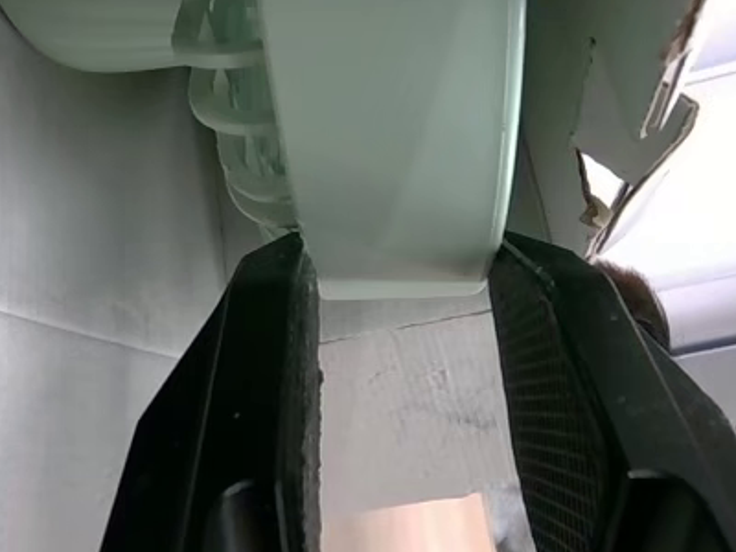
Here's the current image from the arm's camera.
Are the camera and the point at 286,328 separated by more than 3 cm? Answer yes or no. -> Yes.
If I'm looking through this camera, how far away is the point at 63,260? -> 11.7 cm.
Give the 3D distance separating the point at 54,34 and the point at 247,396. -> 7.2 cm.
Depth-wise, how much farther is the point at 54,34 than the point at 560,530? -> 3.5 cm.
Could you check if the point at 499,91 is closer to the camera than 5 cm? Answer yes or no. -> No.
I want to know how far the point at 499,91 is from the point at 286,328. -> 3.1 cm.
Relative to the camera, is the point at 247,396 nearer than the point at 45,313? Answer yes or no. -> Yes.
